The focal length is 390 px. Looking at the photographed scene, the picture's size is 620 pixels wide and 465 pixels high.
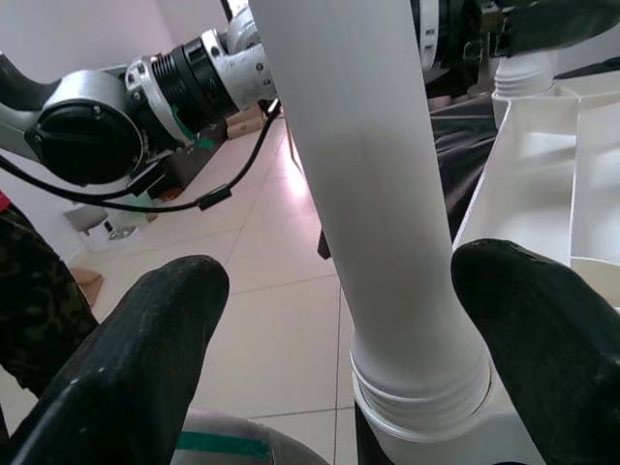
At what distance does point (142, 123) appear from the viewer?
0.904 feet

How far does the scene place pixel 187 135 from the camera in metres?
0.29

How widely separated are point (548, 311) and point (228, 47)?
256mm

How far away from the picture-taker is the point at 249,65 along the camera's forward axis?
258mm

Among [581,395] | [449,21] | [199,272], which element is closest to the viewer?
[581,395]

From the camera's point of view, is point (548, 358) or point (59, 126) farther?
point (59, 126)

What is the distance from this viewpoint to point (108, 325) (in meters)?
0.07

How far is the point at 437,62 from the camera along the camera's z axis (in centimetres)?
23.1

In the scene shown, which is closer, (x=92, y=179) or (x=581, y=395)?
(x=581, y=395)

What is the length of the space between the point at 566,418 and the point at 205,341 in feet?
0.23

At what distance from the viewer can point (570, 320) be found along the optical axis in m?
0.06

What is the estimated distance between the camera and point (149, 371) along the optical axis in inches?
2.39

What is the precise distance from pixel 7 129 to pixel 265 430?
14.43 inches

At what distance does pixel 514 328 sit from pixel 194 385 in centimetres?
6.6

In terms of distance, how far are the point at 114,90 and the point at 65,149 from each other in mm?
53

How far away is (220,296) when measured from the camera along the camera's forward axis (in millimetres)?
99

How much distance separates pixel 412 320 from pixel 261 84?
199mm

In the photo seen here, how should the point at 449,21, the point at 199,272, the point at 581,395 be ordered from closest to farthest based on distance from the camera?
the point at 581,395, the point at 199,272, the point at 449,21

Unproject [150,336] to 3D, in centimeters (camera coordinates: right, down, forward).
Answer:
(-2.6, 1.8, 6.4)

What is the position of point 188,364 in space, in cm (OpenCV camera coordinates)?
(-2.3, 2.6, 7.5)

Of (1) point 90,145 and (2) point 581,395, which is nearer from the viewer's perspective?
(2) point 581,395

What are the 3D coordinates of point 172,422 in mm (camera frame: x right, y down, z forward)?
(-24, 34, 67)

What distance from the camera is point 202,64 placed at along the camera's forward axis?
10.26 inches
